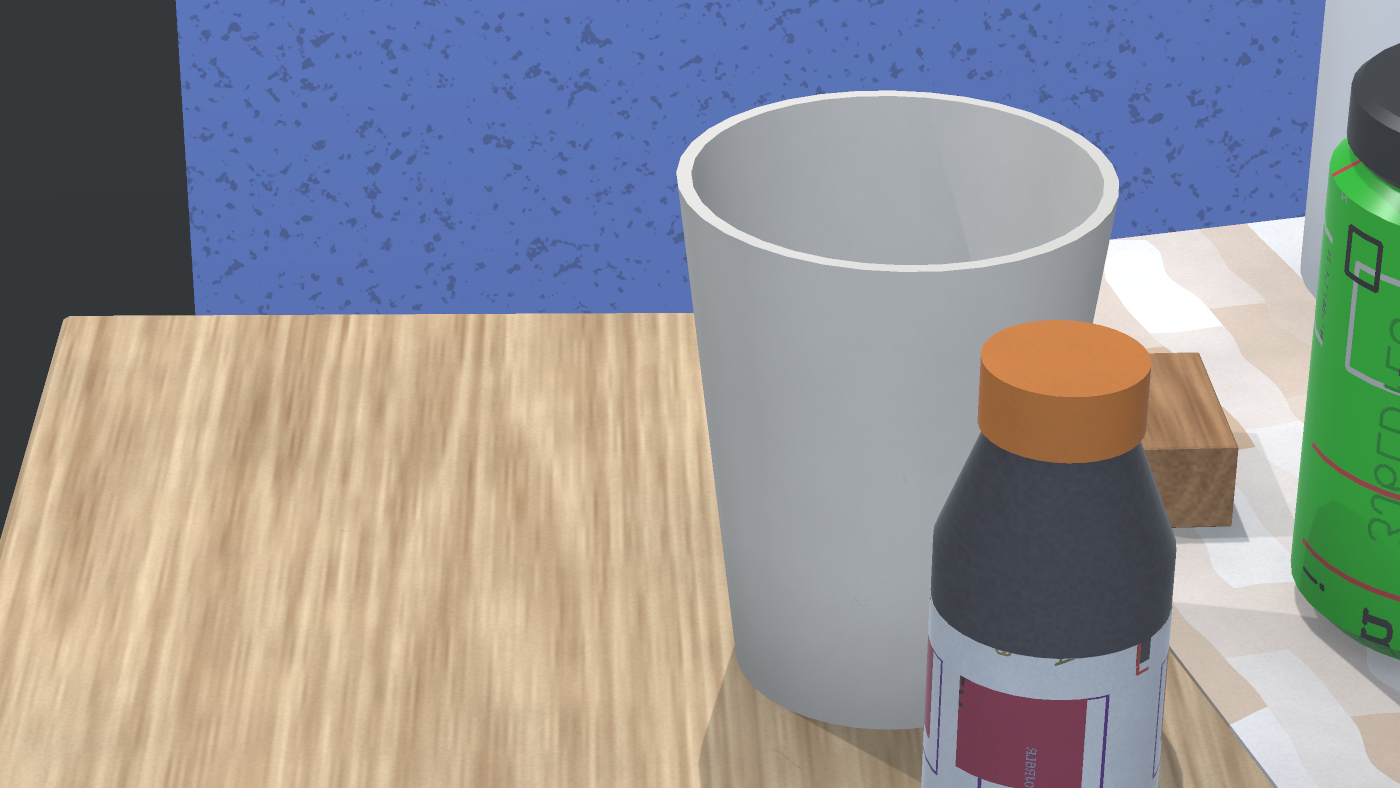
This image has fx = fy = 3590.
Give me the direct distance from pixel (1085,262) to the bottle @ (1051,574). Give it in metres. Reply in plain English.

Estimated: 0.094m.

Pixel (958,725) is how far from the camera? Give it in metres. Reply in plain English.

0.652m or so.

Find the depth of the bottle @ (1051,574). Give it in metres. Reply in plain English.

Close to 0.630m.

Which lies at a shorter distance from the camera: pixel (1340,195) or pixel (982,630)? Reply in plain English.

Closer: pixel (982,630)

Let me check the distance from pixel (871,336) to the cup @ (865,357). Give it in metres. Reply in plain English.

It comes to 0.005m.

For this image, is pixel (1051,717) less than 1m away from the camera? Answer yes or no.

yes

